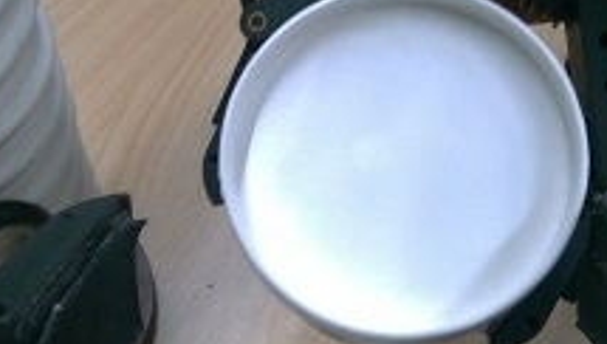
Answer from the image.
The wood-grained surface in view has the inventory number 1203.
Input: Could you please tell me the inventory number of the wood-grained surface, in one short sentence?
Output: The inventory number of the wood-grained surface is 1203.
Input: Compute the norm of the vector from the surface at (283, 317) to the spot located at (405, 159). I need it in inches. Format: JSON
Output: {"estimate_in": 6.6}
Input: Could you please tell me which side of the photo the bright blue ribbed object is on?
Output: The ribbed object is on the left, but it is white rather than bright blue.
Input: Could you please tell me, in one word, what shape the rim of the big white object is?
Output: Round
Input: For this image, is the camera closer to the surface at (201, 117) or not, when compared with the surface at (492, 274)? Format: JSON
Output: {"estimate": false}
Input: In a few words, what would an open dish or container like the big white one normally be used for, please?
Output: Holding food or drink
